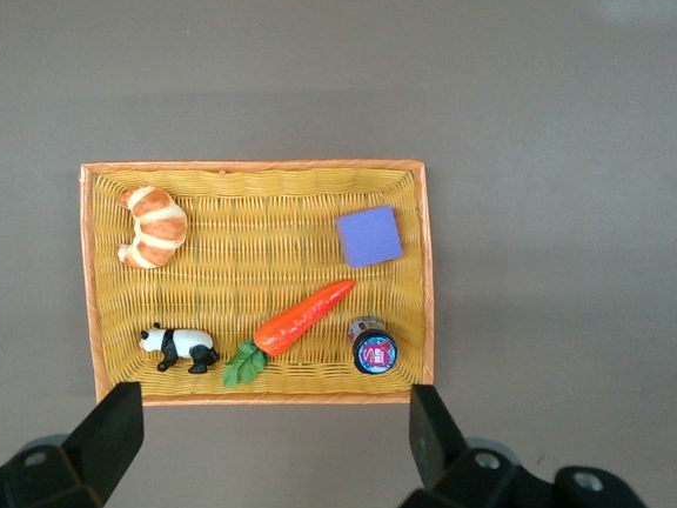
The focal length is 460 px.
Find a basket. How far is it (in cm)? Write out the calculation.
Pixel: (260, 248)
Endpoints: (85, 284), (431, 280)
Span in the image = √((431 − 85)² + (284 − 280)²) = 346 px
Physical span ≈ 39.8 cm
Distance from the camera = focal length × physical span / span in the image = 460 × 39.8 / 346 = 52.9 cm
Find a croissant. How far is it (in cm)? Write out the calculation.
Pixel: (161, 225)
Endpoints: (152, 187), (152, 267)
Span in the image = 267 − 187 = 80 px
Physical span ≈ 9.5 cm
Distance from the camera = focal length × physical span / span in the image = 460 × 9.5 / 80 = 54.6 cm
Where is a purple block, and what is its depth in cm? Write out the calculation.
Pixel: (367, 233)
Endpoints: (341, 244), (396, 230)
Span in the image = √((396 − 341)² + (244 − 230)²) = 57 px
Physical span ≈ 6.4 cm
Distance from the camera = focal length × physical span / span in the image = 460 × 6.4 / 57 = 51.6 cm
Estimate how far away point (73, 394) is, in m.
0.590
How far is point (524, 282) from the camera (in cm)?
59.3
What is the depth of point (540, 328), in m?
0.596
